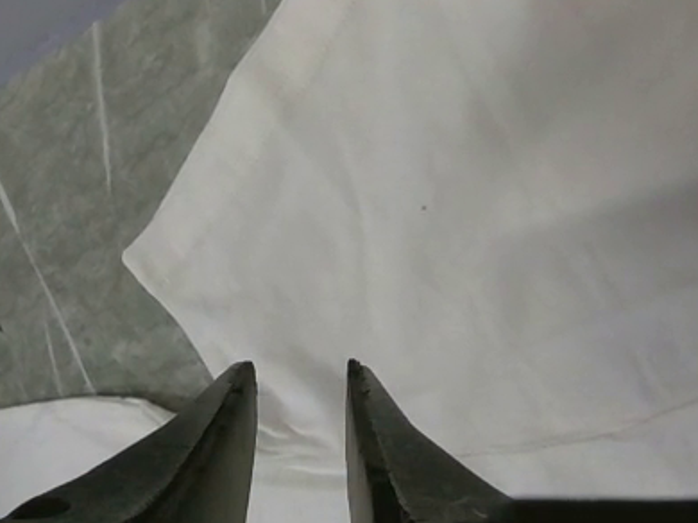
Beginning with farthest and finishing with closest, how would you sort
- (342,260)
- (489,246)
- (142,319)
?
(142,319) → (342,260) → (489,246)

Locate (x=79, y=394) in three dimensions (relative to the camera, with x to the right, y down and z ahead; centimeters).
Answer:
(-12.4, 6.1, 31.7)

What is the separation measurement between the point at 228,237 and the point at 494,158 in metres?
0.104

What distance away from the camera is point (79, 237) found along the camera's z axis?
299 mm

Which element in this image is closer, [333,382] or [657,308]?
[657,308]

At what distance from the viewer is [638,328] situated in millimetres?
201

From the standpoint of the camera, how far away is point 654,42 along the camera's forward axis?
18.8 cm

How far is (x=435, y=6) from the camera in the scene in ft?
0.696

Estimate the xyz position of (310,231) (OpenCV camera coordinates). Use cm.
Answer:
(-1.4, -1.0, 24.5)

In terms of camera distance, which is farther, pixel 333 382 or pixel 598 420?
pixel 333 382

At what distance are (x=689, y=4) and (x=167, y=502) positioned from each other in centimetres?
17.6

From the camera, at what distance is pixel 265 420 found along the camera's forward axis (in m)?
0.268

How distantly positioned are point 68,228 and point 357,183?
141 mm

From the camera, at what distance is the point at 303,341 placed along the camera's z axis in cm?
25.4

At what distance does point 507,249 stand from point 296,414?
0.335 ft

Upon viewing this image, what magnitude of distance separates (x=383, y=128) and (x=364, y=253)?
4.1 centimetres

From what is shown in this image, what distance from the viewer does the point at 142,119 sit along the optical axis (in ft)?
0.891

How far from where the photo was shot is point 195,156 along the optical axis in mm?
262

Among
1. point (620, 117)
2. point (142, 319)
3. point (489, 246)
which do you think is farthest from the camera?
point (142, 319)

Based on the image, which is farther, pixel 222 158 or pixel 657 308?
pixel 222 158

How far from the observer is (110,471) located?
86 millimetres

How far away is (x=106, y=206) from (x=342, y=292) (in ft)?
0.370

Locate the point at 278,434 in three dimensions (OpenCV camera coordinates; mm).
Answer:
(-27, 66, 267)
